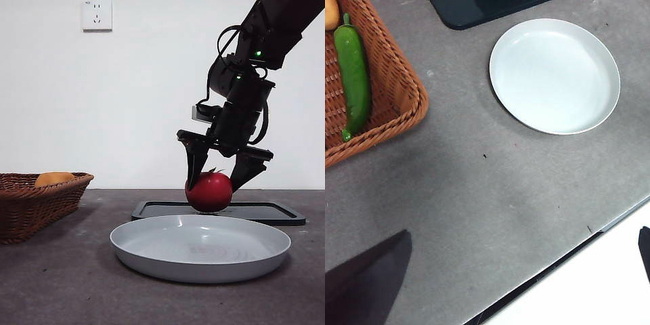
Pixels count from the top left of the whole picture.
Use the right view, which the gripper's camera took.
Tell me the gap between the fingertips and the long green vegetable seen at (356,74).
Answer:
33.1 centimeters
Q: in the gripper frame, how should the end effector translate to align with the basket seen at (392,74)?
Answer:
15.2 centimeters left / 4.2 centimeters up
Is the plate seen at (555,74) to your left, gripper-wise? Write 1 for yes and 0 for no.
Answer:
0
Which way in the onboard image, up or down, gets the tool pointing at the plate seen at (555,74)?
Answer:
up
